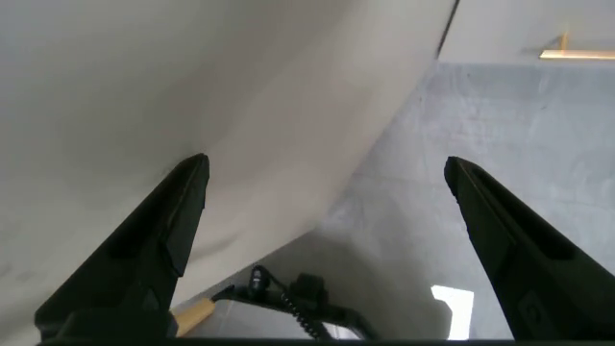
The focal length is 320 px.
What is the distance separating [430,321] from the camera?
25.72 inches

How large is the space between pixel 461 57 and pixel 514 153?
233 millimetres

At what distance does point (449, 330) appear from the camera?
641mm

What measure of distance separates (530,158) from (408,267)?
0.33 meters

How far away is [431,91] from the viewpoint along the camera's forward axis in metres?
0.67

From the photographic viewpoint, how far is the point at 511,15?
1.320 feet

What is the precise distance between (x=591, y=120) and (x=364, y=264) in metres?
0.52

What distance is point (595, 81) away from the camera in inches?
23.45

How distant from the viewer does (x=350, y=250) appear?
0.69 metres

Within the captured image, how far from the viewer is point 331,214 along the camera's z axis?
715mm

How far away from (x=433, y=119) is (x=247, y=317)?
0.53m

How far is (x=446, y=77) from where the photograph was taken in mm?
667

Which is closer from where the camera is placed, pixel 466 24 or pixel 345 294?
pixel 466 24

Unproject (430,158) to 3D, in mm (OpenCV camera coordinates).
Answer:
(263, -28, 663)

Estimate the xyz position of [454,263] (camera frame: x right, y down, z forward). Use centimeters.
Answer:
(30.0, 18.9, 63.7)

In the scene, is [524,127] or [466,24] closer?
[466,24]

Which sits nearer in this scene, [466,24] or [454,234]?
[466,24]

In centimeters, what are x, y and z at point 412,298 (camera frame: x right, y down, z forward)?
(22.4, 26.9, 66.0)

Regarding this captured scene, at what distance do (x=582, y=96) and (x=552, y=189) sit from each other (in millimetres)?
189

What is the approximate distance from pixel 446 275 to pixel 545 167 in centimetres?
28.5

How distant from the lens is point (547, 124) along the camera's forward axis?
0.61 m
